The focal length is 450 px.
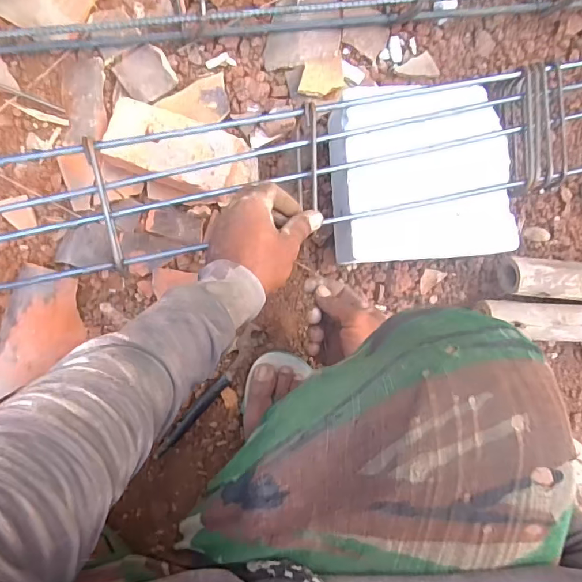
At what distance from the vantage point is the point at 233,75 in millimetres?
610

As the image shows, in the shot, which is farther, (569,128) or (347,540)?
(569,128)

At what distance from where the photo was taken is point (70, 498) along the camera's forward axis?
10.19 inches

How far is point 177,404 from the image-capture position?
346 millimetres

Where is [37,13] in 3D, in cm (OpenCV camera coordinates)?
(-32.4, -35.5, 58.1)

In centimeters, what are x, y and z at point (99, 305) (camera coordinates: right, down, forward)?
(-25.9, 2.0, 61.2)

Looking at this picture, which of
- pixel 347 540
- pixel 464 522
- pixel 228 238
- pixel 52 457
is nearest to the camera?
pixel 464 522

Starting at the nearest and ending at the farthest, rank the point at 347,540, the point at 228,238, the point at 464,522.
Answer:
the point at 464,522 < the point at 347,540 < the point at 228,238

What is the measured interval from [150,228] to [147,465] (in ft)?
1.056

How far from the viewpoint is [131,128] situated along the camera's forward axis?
1.853 ft

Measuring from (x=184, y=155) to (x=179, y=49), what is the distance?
0.522 feet

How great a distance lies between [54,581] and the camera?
0.870ft

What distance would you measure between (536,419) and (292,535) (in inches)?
5.46

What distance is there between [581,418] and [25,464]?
28.39 inches

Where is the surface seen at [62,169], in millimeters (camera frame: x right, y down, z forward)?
(-303, -161, 602)

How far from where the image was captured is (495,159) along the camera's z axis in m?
0.546

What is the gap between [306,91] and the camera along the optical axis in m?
0.603

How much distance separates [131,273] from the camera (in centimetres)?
61.8

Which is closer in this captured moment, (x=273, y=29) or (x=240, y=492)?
(x=240, y=492)

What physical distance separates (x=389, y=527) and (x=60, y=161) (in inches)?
23.37

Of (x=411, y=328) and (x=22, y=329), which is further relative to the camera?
(x=22, y=329)

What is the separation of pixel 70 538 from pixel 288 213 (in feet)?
1.135

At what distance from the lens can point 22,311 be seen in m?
0.580
